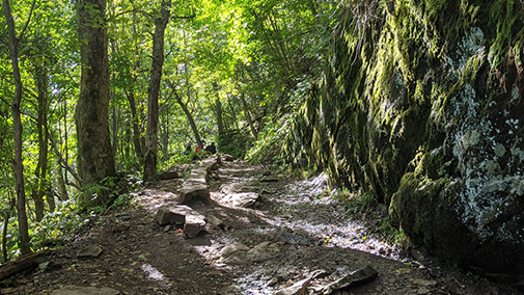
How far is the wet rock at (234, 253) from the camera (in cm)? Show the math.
Opposite edges: (219, 253), (247, 253)
Real size ≈ 35.5 cm
Apparent size = 247 - 219 = 28 px
Focal length ≈ 340 px
Distance from the camera = focal length · real size / apparent size = 340 · 35.5 / 28 = 431.1 cm
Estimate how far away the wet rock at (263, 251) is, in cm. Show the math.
Opposite edges: (246, 257), (278, 245)
Real size ≈ 42.6 cm
Apparent size = √((278 - 246)² + (257 - 245)²) = 34 px
Distance from the camera = focal length · real size / apparent size = 340 · 42.6 / 34 = 426.0 cm
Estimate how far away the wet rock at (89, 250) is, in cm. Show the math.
Opposite edges: (78, 251), (102, 250)
Real size ≈ 33.0 cm
Apparent size = √((102 - 78)² + (251 - 250)²) = 24 px
Distance from the camera = focal length · real size / apparent size = 340 · 33.0 / 24 = 467.5 cm
